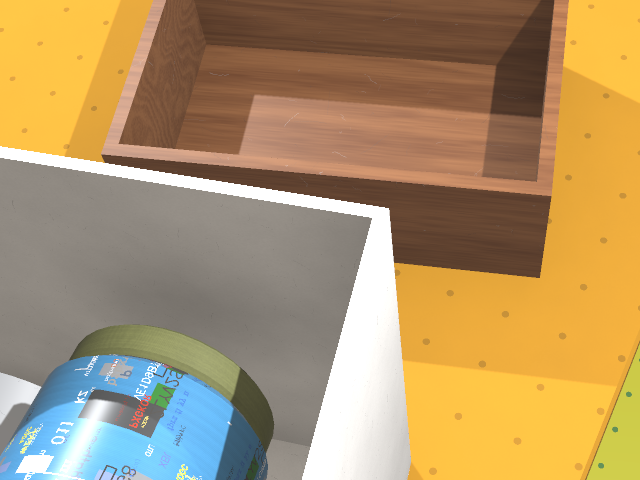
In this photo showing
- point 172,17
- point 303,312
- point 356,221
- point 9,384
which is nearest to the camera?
point 356,221

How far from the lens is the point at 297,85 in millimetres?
637

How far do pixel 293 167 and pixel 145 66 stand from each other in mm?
104

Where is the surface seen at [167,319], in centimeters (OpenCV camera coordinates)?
(-6.0, 3.1, 43.4)

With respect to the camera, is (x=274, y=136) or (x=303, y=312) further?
(x=274, y=136)

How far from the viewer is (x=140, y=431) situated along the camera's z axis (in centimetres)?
35.2

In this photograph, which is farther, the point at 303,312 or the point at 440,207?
the point at 440,207

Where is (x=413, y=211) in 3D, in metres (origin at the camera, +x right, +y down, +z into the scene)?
(0.045, -0.014, 0.527)

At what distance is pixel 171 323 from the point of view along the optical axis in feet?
1.433

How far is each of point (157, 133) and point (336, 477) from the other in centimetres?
31.5

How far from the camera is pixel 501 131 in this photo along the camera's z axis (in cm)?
60.6

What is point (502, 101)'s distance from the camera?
0.617m

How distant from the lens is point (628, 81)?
619 mm

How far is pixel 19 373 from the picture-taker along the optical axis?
0.538 m

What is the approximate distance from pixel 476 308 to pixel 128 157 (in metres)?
0.188

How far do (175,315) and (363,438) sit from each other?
10.7cm

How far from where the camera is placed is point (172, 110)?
611 millimetres

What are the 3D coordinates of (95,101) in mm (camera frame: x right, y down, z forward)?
(-133, -82, 650)

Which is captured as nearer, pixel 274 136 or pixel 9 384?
pixel 9 384

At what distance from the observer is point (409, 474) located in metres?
0.514

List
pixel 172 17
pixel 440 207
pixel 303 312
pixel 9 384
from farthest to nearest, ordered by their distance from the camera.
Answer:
pixel 172 17 > pixel 440 207 > pixel 9 384 > pixel 303 312

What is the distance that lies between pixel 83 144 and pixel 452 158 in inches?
8.34
